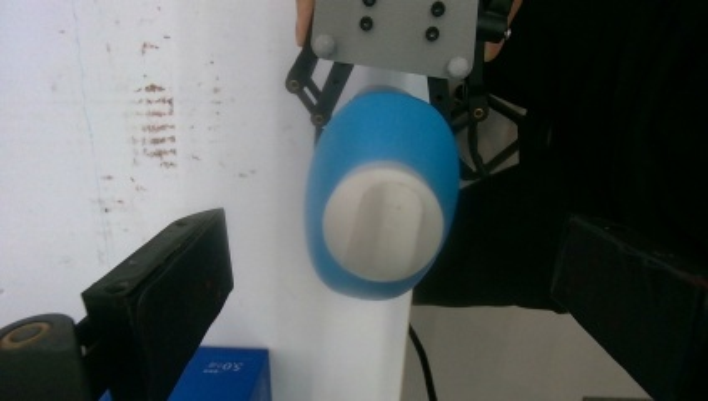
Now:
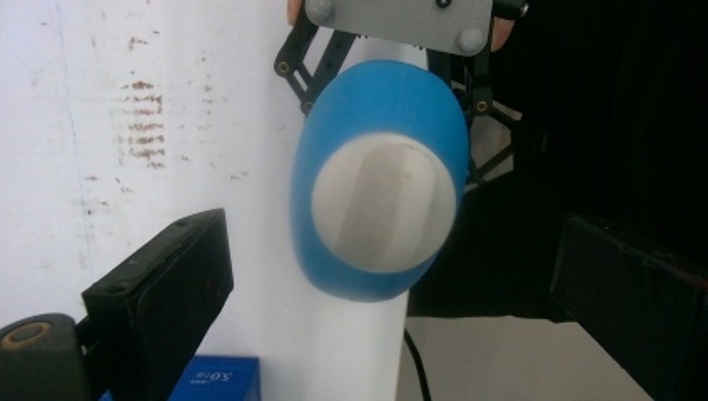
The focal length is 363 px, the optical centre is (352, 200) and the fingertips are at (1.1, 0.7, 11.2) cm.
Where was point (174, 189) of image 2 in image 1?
[186, 187]
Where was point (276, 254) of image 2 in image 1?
[284, 250]
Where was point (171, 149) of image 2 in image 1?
[182, 149]
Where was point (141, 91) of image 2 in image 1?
[153, 93]
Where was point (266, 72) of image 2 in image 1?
[273, 74]
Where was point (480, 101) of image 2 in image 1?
[476, 108]
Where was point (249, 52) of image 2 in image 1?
[256, 54]
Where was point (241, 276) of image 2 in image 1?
[250, 272]
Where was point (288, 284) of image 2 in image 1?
[297, 280]
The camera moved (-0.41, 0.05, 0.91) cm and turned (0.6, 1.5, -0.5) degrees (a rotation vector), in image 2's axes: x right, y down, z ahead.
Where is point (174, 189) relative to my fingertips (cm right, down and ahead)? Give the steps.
Same point in image 1: (186, 187)
Lens distortion: small
With the camera's turn undone = (186, 187) rotated by (-0.6, -1.5, 0.5) degrees = (175, 189)
Shift in x = 175 - 174 = 1 px, too small to triangulate
Estimated depth: about 30.9 cm
Right of the camera: about -15.3 cm
Down from the camera: about -1.0 cm
From the fingertips = (right, down, depth) - fingertips = (-15.3, -1.0, 30.9) - (1.1, 0.7, 11.2) = (-16.4, -1.7, 19.7) cm
Between the fingers? no
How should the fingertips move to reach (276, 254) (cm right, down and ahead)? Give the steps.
Same point in image 1: (284, 250)
Lens distortion: small
With the camera's turn undone = (284, 250) rotated by (-0.6, -1.5, 0.5) degrees = (274, 254)
Shift in x = 274 - 276 = -2 px, too small to triangulate
Estimated depth: about 32.7 cm
Right of the camera = (x - centre x) * depth / focal length = (276 - 352) * 32.7 / 363 = -6.8 cm
Down from the camera = (y - centre y) * depth / focal length = (254 - 200) * 32.7 / 363 = 4.9 cm
From the fingertips = (right, down, depth) - fingertips = (-6.8, 4.9, 32.7) - (1.1, 0.7, 11.2) = (-7.9, 4.2, 21.5) cm
Between the fingers? no
